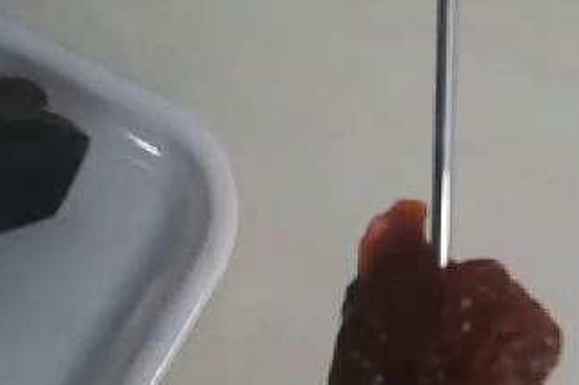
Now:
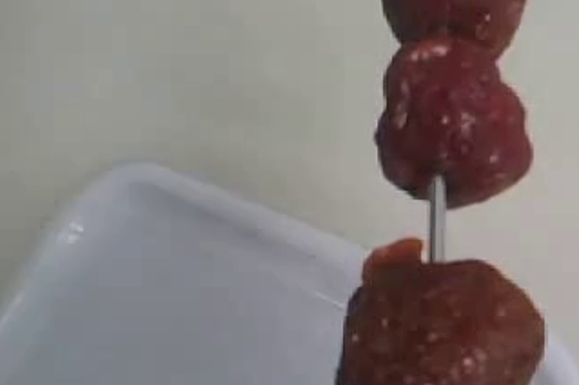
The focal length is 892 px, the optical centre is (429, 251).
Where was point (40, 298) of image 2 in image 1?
out of view
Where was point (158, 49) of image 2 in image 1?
out of view
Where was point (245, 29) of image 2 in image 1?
out of view
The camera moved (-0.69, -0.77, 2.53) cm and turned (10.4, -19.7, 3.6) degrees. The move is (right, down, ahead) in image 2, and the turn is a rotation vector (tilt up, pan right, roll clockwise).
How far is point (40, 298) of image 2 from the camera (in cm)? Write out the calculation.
In image 1: out of view, so can't triangulate
Depth ≈ 27.2 cm
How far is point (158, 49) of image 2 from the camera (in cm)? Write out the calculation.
In image 1: out of view, so can't triangulate
Depth ≈ 30.6 cm
